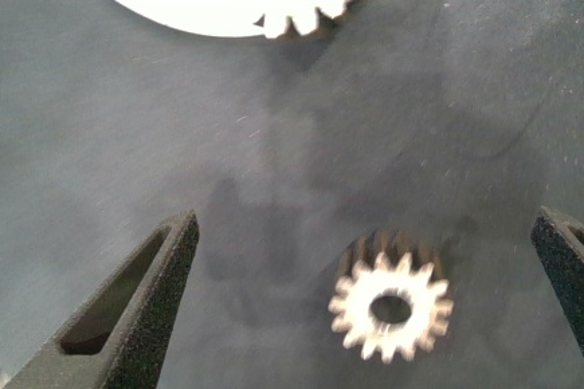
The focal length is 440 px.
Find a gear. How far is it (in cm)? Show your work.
Position in the image: (404, 286)
Endpoints: (337, 281), (447, 328)
Apparent size = √((447 - 337)² + (328 - 281)²) = 120 px
Physical size ≈ 4.1 cm
Depth = focal length × physical size / apparent size = 440 × 4.1 / 120 = 15.0 cm
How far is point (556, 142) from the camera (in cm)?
14.7
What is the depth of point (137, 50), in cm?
15.1
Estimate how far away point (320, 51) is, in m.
0.145
